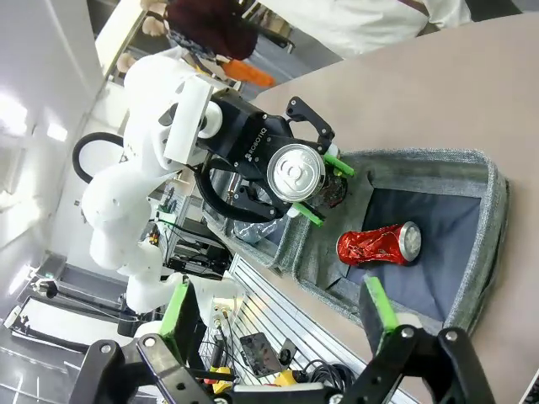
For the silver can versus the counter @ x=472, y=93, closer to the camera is the silver can.
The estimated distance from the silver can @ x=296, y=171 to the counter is 32.7 centimetres.
